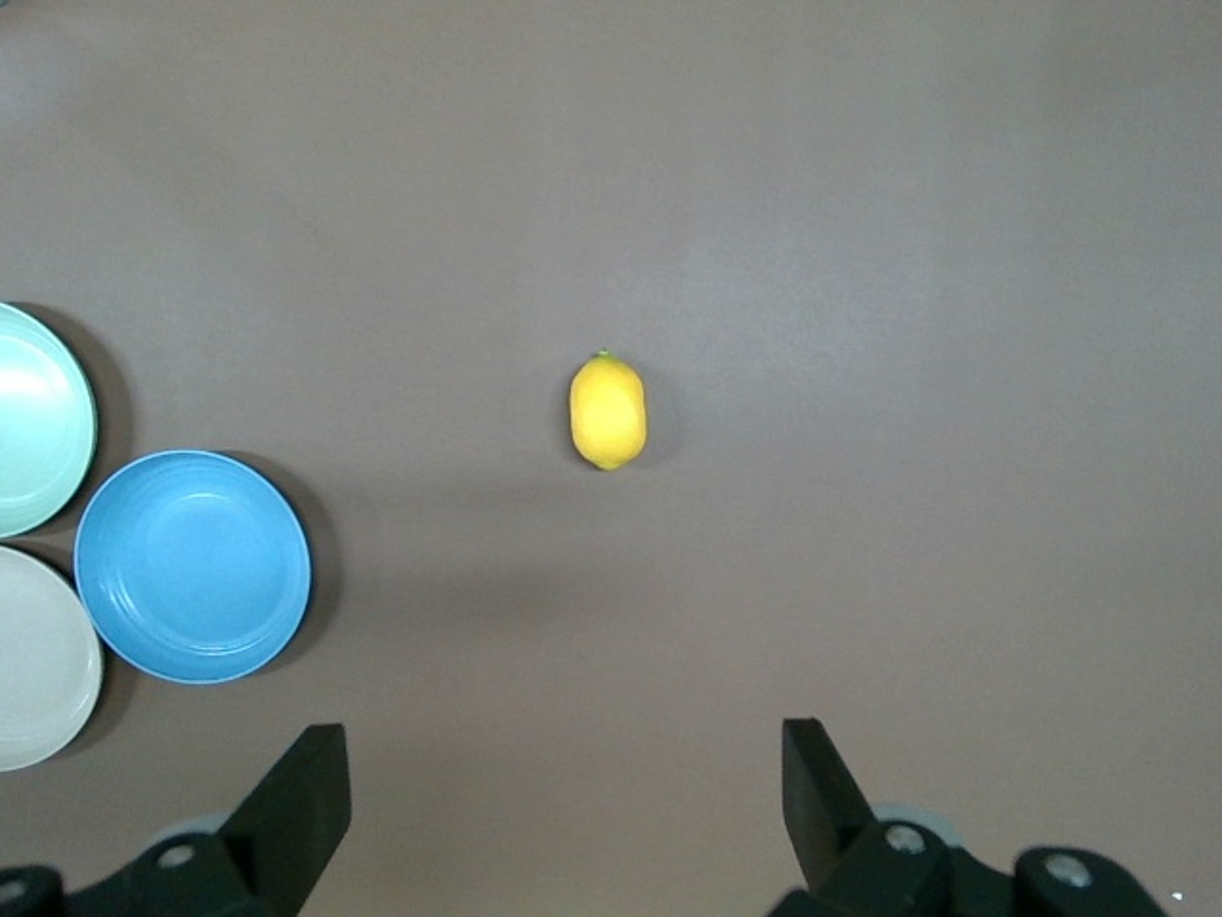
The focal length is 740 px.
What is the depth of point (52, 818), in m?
0.656
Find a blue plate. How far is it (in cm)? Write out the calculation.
Pixel: (193, 553)
Endpoints: (75, 567), (310, 567)
Span in pixels = 310 − 75 = 235 px
Actual span ≈ 19.4 cm
Distance = focal length × actual span / span in pixels = 740 × 19.4 / 235 = 61.1 cm
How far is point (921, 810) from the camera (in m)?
0.637
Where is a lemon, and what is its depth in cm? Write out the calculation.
Pixel: (608, 390)
Endpoints: (603, 350), (612, 468)
Span in pixels = √((612 − 603)² + (468 − 350)²) = 118 px
Actual span ≈ 9.1 cm
Distance = focal length × actual span / span in pixels = 740 × 9.1 / 118 = 57.1 cm
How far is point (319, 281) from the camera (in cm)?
60.1
